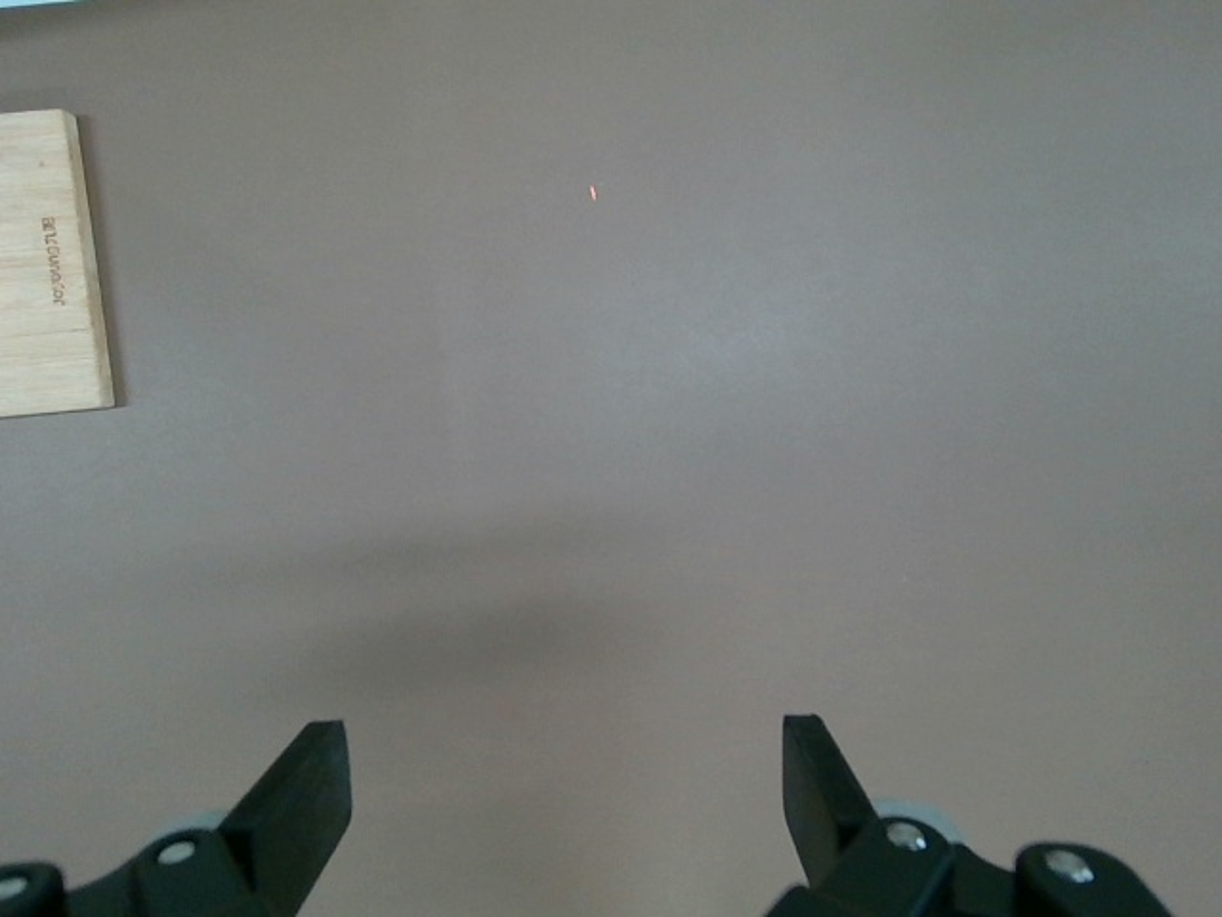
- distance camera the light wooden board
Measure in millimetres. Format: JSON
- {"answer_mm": 604}
